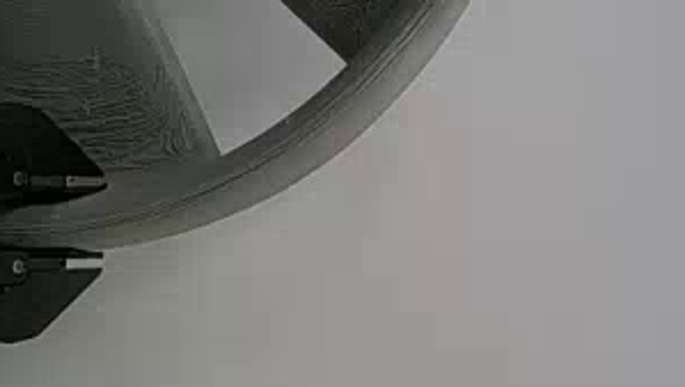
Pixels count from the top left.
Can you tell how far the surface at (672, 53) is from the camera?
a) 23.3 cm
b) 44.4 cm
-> a
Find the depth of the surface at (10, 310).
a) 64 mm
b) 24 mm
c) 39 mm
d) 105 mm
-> d
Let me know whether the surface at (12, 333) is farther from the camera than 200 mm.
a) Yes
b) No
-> b
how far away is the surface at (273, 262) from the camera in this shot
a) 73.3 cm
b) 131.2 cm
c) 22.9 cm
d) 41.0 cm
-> c
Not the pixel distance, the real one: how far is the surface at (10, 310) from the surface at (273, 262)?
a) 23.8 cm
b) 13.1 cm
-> b
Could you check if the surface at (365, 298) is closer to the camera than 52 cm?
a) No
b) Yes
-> b
